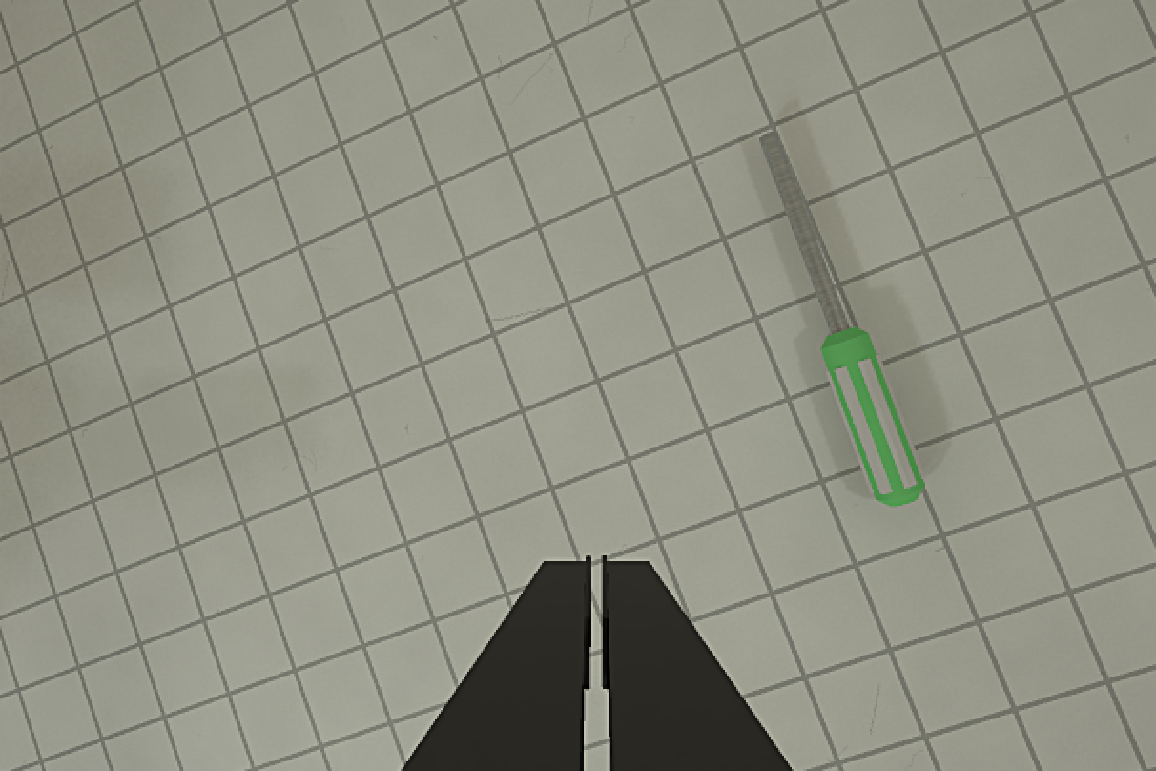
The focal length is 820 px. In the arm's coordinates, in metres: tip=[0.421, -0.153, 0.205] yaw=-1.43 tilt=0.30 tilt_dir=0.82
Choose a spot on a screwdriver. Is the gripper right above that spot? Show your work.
Screwdriver: pixel (851, 363)
Where the gripper would land: (693, 449)
Gap right in the picture ~ 0.047 m
Gap up in the picture ~ 0.028 m
Picture right, in the arm's axes = (cos(yaw), sin(yaw)) = (cos(-1.43), sin(-1.43)) = (0.140, -0.990)
Picture up, in the arm's axes = (-sin(yaw), cos(yaw)) = (0.990, 0.140)
Move = gap right * picture right + gap up * picture up = 0.047 * (0.140, -0.990) + 0.028 * (0.990, 0.140) = (0.034, -0.043) m
Target = tip + move = (0.421, -0.153) + (0.034, -0.043) = (0.455, -0.196) m
Distance to move = sqrt(0.034**2 + (-0.043)**2) = 0.055 m
Lined up (within 0.02 m)? 0.055 >= 0.02, so no
